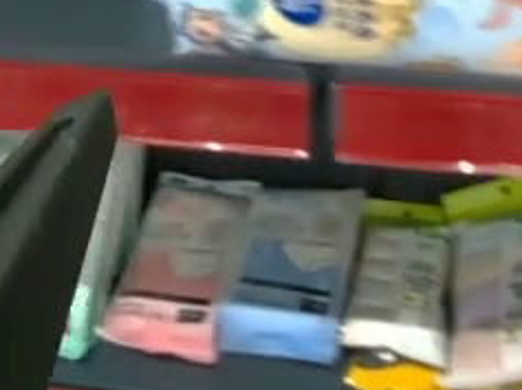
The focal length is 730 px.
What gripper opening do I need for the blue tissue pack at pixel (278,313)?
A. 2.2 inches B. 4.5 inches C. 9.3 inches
B.
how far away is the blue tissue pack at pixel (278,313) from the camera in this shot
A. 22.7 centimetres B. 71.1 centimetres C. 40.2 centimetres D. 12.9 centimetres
B.
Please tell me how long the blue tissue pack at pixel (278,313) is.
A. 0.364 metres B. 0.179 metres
B.
